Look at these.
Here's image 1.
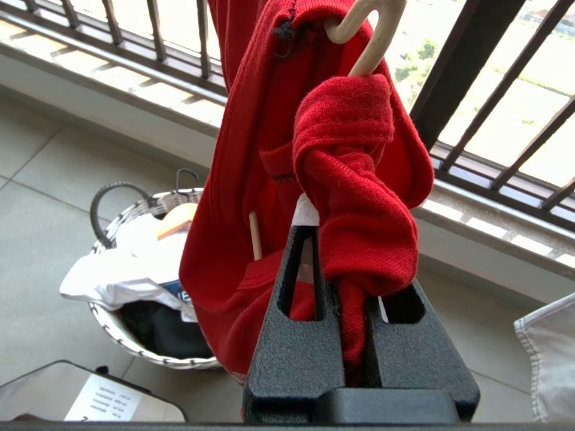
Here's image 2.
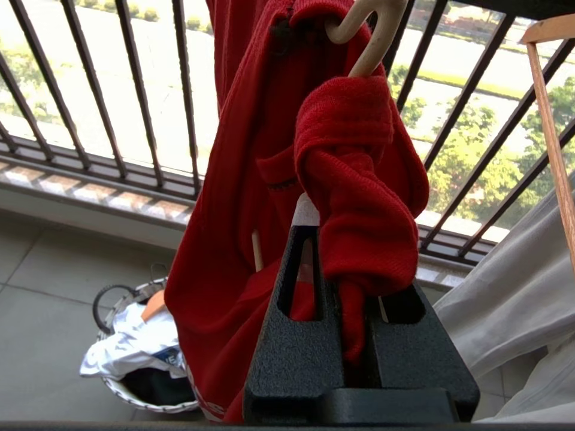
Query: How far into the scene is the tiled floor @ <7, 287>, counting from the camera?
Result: 131.2 cm
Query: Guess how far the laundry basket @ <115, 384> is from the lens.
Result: 97.7 cm
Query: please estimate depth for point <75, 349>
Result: 122.8 cm
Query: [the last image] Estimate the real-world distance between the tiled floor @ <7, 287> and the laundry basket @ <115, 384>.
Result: 62.8 cm
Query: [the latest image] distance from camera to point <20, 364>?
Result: 120.0 cm
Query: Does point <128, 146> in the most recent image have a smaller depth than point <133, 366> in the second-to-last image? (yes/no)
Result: No
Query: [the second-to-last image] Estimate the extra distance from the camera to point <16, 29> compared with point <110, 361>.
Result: 16.7 cm
